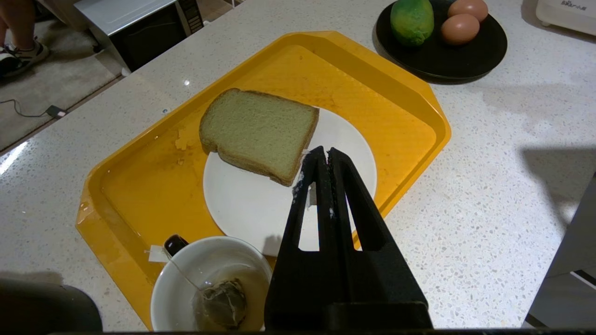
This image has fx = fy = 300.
Q: Is the egg on the right-hand or left-hand side of the bread in this picture?
A: right
Q: Please state whether the bread is down or up from the egg in the image frame.
A: down
Q: Is the bread broader than 6 centimeters? Reply YES or NO.
A: YES
